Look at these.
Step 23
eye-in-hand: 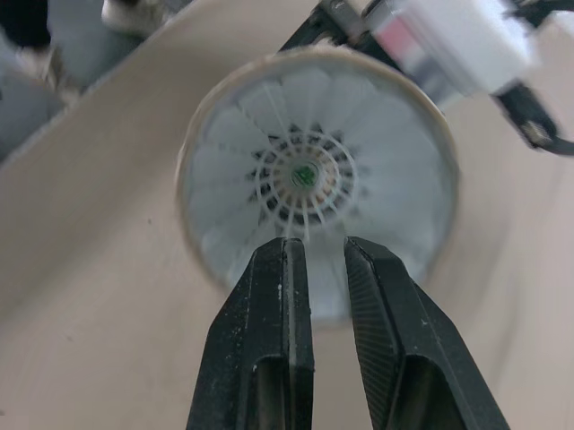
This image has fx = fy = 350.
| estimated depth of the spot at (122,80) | 207 millimetres |
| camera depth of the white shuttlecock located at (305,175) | 129 millimetres |
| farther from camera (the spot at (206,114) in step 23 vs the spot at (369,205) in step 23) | The spot at (369,205) in step 23 |
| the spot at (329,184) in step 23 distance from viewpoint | 128 millimetres |
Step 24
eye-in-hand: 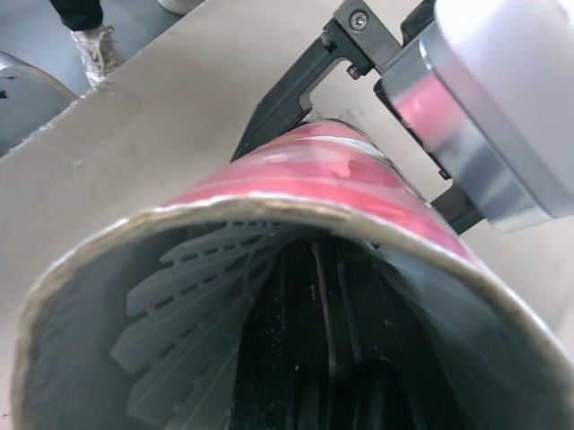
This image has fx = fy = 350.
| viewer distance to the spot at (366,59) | 103 millimetres |
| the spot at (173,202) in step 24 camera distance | 47 millimetres |
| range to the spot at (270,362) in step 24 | 53 millimetres |
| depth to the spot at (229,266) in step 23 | 111 millimetres |
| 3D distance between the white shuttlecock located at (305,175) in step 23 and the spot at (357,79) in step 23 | 42 millimetres |
